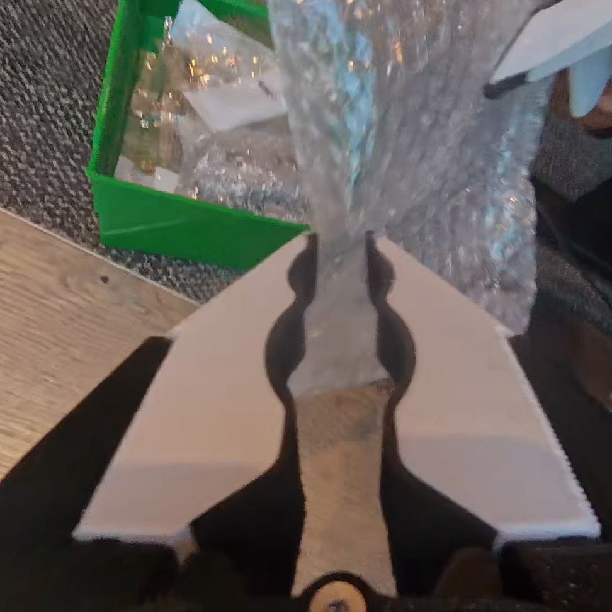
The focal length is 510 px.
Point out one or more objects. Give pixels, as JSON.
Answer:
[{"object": "green bin", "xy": [120, 106]}, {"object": "clear bubble-wrap bag", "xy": [402, 92]}]

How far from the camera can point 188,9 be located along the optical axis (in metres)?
0.455

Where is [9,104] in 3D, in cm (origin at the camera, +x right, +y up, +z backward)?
(-23.4, 16.3, -42.7)

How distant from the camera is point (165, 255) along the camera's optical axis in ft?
1.386

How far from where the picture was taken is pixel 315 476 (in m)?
0.397

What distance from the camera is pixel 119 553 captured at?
65 millimetres

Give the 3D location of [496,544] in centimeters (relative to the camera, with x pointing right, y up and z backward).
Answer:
(2.4, -3.0, -6.2)

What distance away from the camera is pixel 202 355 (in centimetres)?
9.5

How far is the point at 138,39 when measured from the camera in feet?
1.512

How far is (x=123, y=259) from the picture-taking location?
40.8 cm

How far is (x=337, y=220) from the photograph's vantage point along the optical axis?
0.503ft
